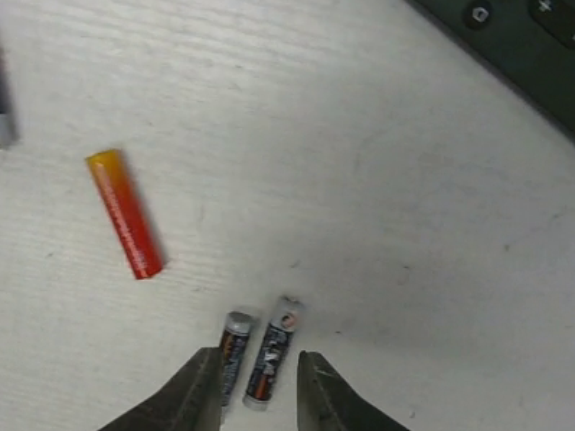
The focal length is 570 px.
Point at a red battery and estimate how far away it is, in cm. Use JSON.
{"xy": [105, 165], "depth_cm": 18.2}
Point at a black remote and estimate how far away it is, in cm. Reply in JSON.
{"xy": [548, 13], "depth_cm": 15.3}
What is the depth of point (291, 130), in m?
0.180
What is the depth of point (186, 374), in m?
0.120
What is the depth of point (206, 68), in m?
0.176
